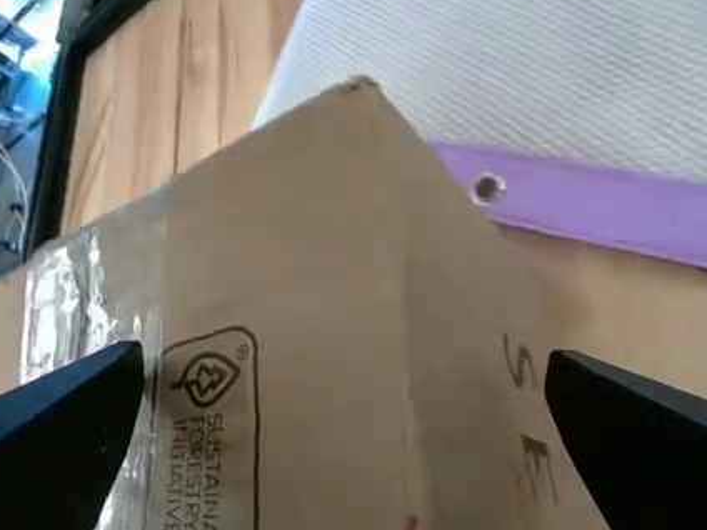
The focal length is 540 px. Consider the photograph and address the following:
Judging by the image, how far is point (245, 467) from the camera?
0.298 feet

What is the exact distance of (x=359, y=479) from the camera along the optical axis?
8.2cm

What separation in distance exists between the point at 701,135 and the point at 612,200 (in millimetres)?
33

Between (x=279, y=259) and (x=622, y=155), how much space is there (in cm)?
15.2

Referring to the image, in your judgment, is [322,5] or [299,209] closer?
[299,209]

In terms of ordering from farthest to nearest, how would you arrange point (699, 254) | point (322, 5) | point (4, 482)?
point (322, 5) → point (699, 254) → point (4, 482)

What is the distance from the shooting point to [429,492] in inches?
3.13

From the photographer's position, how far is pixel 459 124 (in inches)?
9.62

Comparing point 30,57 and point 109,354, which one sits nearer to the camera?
point 109,354

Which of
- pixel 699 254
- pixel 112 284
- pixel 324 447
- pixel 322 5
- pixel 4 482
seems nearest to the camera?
pixel 4 482

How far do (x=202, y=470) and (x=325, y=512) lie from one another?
0.083 feet

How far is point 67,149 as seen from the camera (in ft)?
1.550

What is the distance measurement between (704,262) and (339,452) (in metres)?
0.145

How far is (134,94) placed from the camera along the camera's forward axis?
43.6 cm

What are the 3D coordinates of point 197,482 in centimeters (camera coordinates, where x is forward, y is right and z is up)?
(9.4, -2.8, -3.9)

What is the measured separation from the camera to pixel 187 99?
38.4 cm

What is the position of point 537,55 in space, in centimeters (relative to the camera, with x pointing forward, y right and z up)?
(23.6, 7.6, 8.7)

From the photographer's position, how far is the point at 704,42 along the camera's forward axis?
7.95 inches

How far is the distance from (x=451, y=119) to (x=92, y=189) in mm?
310

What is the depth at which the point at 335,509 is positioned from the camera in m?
0.083

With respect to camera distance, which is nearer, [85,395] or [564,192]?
[85,395]

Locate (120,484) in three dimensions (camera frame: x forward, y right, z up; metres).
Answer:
(0.102, -0.046, -0.044)

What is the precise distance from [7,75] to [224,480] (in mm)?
4044
